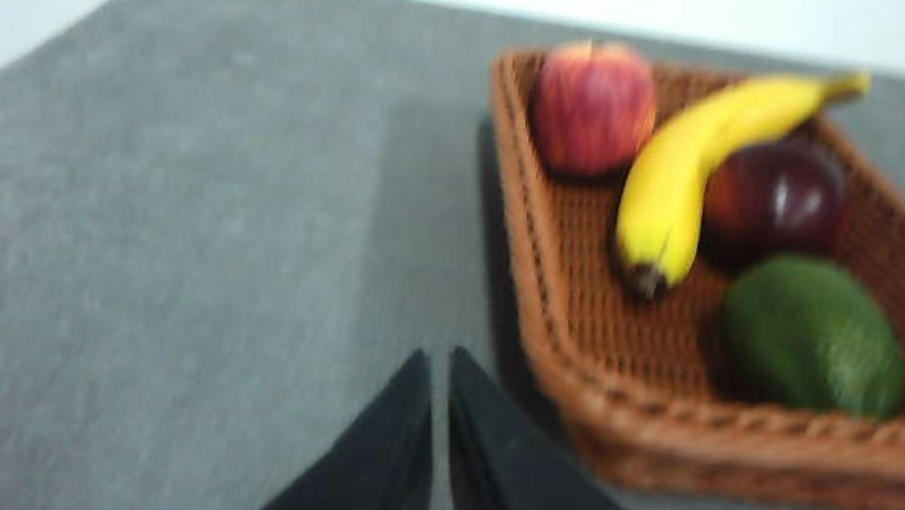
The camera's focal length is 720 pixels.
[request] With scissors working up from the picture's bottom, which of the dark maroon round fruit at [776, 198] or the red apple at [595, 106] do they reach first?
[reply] the dark maroon round fruit
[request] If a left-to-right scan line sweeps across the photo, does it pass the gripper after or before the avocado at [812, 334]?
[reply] before
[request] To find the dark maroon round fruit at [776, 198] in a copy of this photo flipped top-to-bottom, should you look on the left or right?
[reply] right
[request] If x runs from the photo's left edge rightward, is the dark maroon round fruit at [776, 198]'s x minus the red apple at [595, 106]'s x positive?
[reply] yes
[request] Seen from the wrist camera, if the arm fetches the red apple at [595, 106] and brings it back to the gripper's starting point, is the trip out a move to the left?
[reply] no
